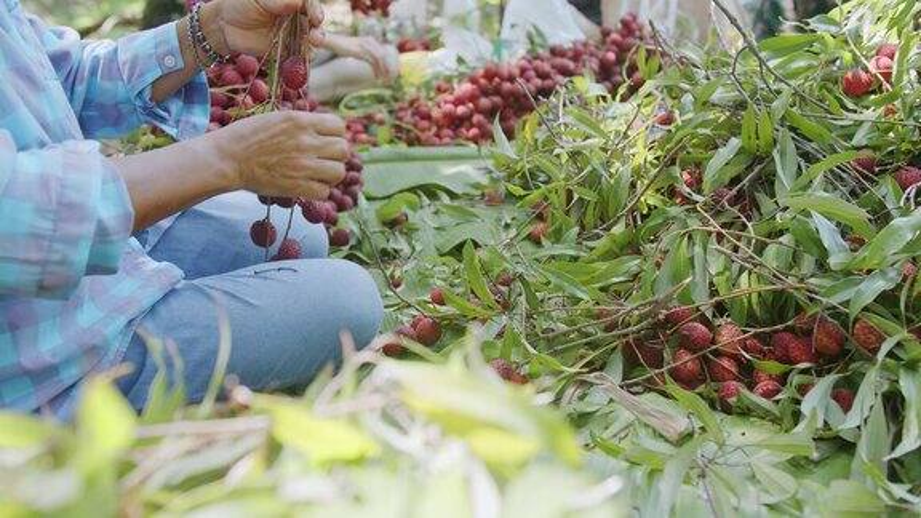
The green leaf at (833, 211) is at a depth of 2.23 m.
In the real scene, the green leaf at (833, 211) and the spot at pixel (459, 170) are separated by 1.11 m, point to point.
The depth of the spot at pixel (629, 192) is 2.64 m.
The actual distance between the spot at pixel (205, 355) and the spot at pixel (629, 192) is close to 0.77 m.
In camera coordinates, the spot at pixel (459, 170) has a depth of 3.24 m.
